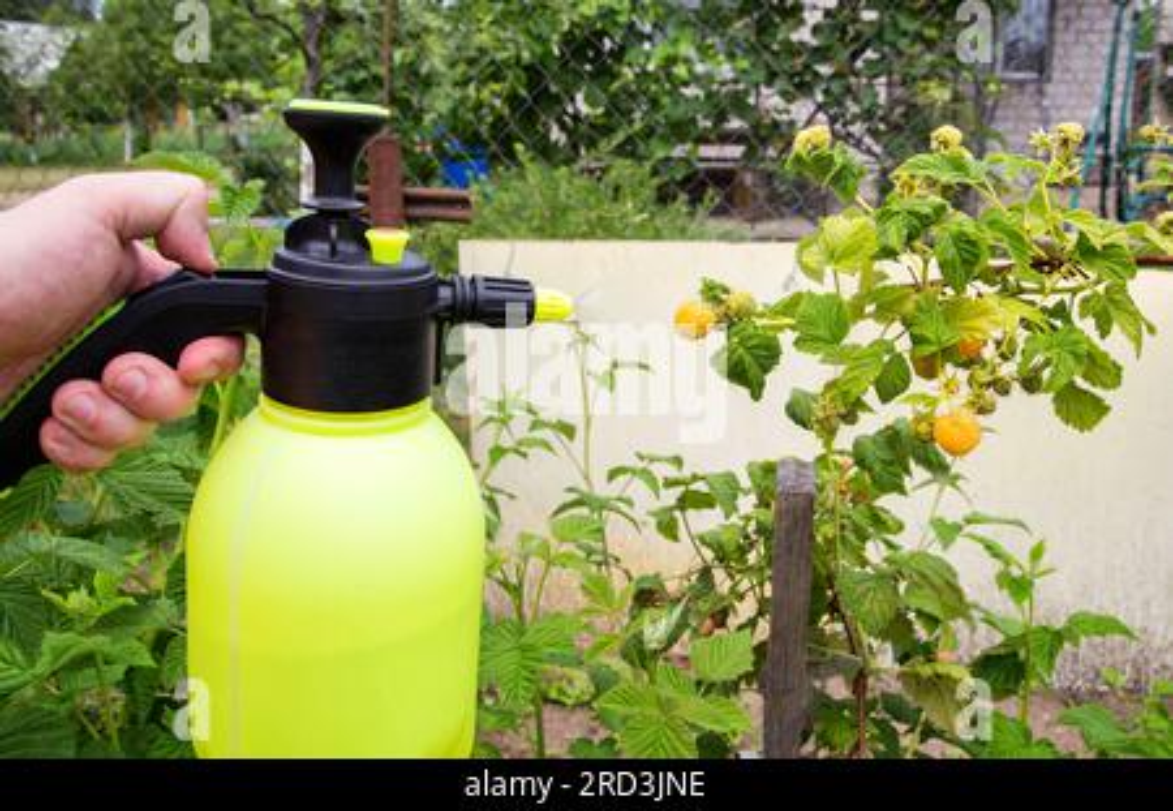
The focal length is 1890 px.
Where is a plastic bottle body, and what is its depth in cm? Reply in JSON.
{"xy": [334, 588], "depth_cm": 84.5}
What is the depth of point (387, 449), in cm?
86.0
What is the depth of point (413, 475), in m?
0.859
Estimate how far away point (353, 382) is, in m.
0.858
